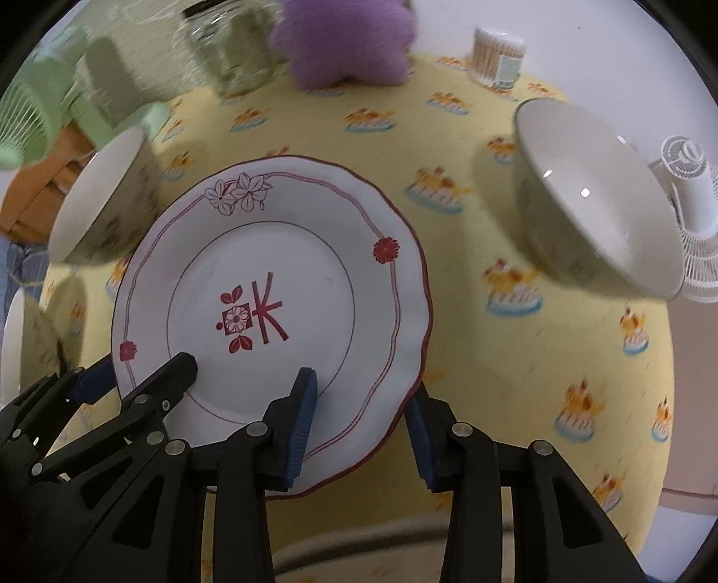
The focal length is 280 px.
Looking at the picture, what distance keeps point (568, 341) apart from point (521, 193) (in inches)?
3.54

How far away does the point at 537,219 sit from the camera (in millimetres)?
96

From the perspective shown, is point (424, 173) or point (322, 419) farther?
point (424, 173)

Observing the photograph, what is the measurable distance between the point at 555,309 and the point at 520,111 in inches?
4.38

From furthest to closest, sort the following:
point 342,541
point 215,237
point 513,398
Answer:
1. point 215,237
2. point 513,398
3. point 342,541

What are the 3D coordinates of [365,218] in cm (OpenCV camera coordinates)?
(0.4, -4.2, 12.5)

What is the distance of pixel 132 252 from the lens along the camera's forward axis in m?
0.17

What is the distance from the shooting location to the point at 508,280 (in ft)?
0.46

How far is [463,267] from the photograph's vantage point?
14.4 cm

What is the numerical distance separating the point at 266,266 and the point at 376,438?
4.15 inches

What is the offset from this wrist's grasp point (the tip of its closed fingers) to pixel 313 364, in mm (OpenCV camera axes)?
(-22, -9, 1)

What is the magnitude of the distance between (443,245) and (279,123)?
0.18 meters

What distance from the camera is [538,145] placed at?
0.338 feet

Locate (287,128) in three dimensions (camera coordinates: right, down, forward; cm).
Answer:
(-5.8, -15.1, 19.2)

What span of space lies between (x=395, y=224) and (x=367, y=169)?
0.247ft

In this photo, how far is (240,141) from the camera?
0.19 meters

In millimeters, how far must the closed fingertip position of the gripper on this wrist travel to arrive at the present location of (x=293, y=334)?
40

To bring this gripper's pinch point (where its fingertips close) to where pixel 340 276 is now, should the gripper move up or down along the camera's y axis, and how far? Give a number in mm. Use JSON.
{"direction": "up", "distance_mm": 52}

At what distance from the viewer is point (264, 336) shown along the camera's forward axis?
5.38 inches

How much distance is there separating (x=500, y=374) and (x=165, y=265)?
0.20 m

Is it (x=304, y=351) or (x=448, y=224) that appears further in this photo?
(x=448, y=224)

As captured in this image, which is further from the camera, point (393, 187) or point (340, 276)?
point (393, 187)

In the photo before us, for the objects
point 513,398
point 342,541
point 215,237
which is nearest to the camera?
point 342,541

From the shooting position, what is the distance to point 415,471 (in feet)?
0.38

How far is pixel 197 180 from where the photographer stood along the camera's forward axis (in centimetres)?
18.6

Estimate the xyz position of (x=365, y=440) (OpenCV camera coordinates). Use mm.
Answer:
(3, 50, 95)

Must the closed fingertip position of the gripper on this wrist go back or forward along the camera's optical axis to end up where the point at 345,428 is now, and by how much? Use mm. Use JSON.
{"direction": "back", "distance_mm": 28}
